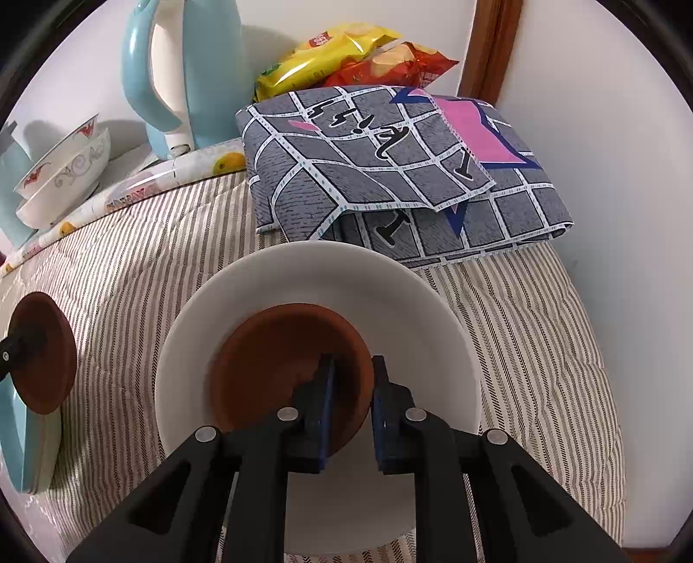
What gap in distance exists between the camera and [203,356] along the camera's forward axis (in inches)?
3.77

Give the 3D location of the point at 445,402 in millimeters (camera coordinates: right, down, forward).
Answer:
(36, 42, 93)

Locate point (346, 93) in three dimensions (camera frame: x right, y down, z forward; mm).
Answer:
(-5, -171, 179)

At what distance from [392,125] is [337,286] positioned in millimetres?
158

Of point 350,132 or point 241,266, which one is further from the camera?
point 350,132

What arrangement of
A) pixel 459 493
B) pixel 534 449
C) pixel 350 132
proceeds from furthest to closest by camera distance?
pixel 350 132 → pixel 534 449 → pixel 459 493

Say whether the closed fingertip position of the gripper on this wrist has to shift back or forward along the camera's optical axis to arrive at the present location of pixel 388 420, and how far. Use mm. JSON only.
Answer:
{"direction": "back", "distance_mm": 52}

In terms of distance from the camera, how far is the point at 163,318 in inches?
5.95

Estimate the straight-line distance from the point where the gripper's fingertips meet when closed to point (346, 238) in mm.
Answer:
82

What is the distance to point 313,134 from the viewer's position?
6.60 inches

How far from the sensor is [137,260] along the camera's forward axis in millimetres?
173

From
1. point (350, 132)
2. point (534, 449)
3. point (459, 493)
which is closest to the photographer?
point (459, 493)

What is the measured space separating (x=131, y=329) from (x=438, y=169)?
0.263 m

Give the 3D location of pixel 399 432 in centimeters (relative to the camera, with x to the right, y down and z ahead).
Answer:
(1.5, 4.2, 7.4)

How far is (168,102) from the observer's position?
15.8cm

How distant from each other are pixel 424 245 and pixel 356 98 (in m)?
0.139

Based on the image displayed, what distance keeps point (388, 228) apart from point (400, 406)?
12.3cm

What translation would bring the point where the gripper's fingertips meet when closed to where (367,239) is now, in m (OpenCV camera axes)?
(0.009, -0.072, 0.040)

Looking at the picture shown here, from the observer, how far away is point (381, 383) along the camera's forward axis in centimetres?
9.7

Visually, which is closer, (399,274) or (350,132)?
(399,274)

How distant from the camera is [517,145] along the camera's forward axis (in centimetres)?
19.5

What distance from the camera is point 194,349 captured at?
0.303 ft

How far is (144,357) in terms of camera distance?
0.446 feet

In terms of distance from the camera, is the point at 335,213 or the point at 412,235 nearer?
the point at 335,213

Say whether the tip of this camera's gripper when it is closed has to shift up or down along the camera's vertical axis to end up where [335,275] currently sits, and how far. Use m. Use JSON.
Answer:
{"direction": "up", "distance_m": 0.045}

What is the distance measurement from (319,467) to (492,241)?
19.5 centimetres

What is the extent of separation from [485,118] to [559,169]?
0.578 feet
